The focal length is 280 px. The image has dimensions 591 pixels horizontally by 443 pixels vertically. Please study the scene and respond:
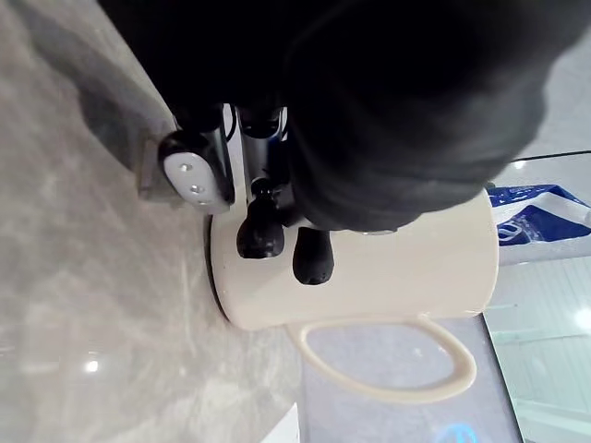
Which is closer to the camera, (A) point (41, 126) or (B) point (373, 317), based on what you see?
(A) point (41, 126)

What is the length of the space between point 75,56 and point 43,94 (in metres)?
0.020

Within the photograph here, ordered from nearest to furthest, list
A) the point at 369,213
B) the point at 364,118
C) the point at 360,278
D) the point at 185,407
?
the point at 364,118 → the point at 369,213 → the point at 185,407 → the point at 360,278

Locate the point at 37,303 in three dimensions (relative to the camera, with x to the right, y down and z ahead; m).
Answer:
(-0.060, 0.016, 0.063)

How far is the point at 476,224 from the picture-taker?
0.451ft

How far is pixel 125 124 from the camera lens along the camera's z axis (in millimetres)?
99

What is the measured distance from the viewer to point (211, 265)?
0.151 m

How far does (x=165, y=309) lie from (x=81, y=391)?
3.9 cm

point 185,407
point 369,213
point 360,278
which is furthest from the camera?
point 360,278

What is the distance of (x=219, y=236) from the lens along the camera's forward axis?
147mm

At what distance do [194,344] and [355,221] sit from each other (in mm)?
92

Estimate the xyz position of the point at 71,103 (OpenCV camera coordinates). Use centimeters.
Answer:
(-6.5, -3.6, 7.8)

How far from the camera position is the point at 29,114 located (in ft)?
0.216

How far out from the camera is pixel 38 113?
0.068 metres

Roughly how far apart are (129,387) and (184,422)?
0.038 metres

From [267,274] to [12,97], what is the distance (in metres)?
0.110

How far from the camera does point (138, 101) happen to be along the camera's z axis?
0.109 metres

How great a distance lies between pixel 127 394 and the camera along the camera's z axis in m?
0.086

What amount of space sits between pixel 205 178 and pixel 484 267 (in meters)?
0.137

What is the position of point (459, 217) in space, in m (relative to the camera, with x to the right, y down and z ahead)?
(0.077, -0.007, 0.137)

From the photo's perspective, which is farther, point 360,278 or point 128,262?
point 360,278

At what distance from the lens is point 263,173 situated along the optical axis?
105 mm

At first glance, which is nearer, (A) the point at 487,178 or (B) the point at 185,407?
(A) the point at 487,178
